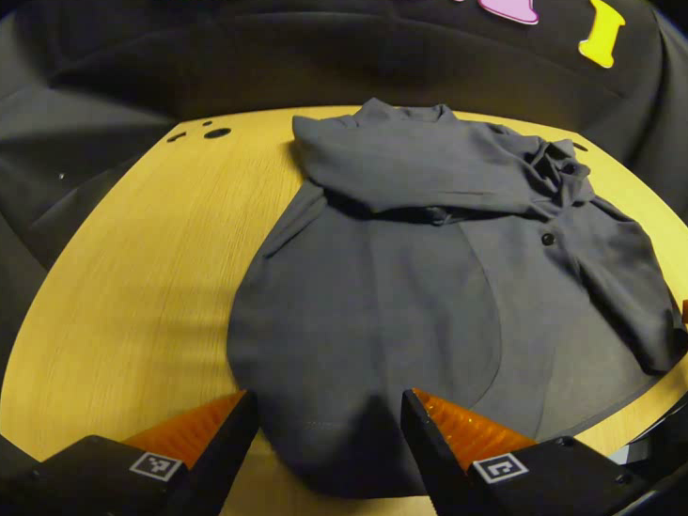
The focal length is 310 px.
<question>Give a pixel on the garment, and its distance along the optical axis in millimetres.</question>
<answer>(408, 294), 220 millimetres</answer>
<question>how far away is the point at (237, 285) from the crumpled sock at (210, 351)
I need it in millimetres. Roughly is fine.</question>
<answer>not in frame</answer>
